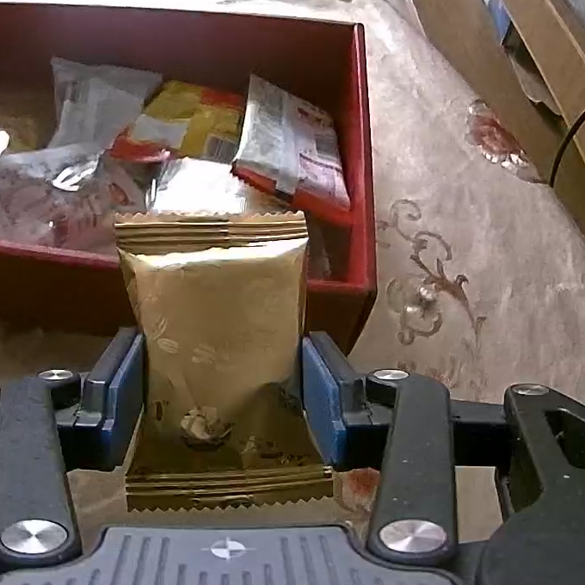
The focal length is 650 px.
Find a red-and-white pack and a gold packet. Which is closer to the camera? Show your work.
Red-and-white pack: at (288, 148), depth ≈ 31.4 cm
Gold packet: at (217, 287), depth ≈ 14.2 cm
Comparison: 14.2 < 31.4
Closer to the camera: gold packet
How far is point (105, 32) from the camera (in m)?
0.380
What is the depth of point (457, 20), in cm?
78.1
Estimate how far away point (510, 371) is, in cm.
29.8
